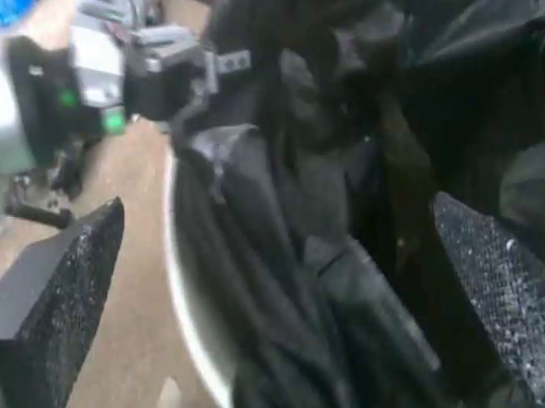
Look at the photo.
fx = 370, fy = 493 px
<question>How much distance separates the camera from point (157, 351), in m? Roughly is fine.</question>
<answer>~0.67 m</answer>
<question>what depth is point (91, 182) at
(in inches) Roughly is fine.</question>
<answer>~37 in</answer>
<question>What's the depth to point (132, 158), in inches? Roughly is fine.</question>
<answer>~37 in</answer>
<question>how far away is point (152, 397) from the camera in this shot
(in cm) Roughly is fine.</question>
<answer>~64 cm</answer>
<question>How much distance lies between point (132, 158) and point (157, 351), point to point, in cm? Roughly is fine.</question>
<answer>~42 cm</answer>
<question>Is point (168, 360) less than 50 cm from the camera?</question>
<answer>No</answer>
